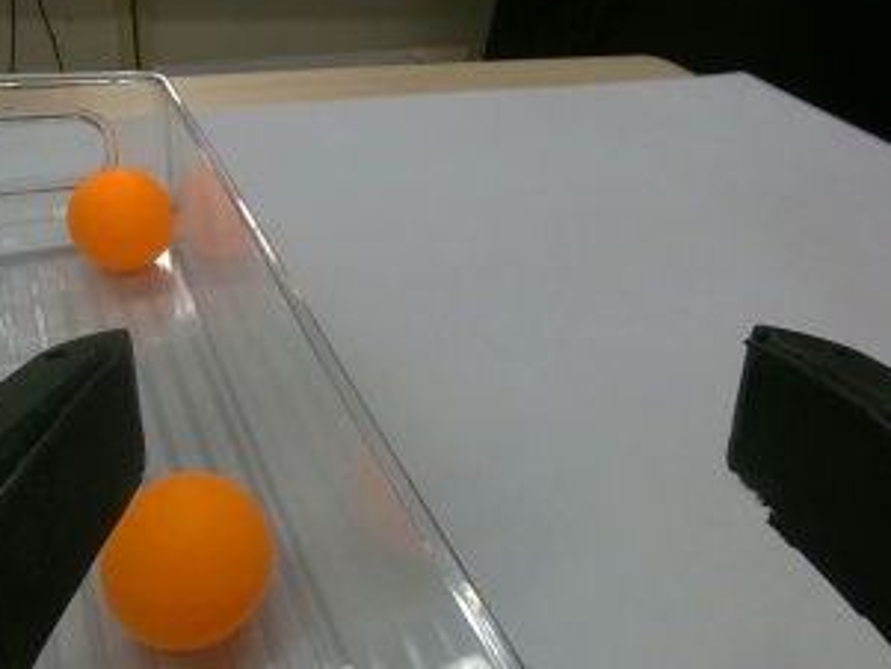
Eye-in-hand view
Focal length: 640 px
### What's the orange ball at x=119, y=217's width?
~36 millimetres

